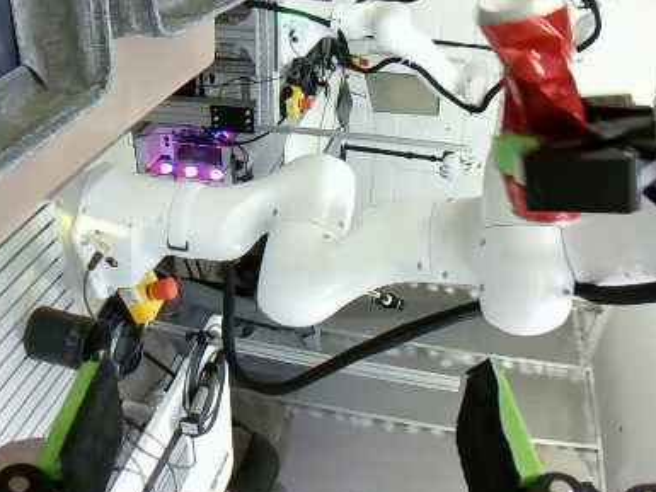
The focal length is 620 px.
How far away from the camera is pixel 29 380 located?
80.3 cm

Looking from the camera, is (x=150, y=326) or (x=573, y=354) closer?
(x=150, y=326)

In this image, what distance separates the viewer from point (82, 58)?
0.497 metres

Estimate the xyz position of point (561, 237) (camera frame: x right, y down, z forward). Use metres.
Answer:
(0.242, -0.007, 0.610)

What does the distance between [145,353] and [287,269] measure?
498 millimetres

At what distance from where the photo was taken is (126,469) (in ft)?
3.143

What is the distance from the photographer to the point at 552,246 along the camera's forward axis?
60.7cm

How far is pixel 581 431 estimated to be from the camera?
356.9 centimetres

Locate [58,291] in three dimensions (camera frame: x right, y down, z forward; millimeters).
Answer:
(-394, 70, 849)

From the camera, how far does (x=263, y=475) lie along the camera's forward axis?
10.078 feet

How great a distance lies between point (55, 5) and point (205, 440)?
1.066 m

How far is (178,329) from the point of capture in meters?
1.164

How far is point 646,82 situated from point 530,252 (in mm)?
3106

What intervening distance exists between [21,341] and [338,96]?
2.088 m

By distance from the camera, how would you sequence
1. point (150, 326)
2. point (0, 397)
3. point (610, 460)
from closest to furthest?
point (0, 397) → point (150, 326) → point (610, 460)

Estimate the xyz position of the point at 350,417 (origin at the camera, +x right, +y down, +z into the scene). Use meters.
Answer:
(0.143, 1.008, 3.537)

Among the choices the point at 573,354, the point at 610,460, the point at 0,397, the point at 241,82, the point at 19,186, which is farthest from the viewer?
the point at 573,354

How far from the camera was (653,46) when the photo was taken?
2975 millimetres

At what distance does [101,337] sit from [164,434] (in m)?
0.330

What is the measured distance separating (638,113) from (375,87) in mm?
2573

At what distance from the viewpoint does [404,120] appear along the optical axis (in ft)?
11.221

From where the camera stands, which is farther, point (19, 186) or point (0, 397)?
point (0, 397)

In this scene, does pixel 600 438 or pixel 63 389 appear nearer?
pixel 63 389
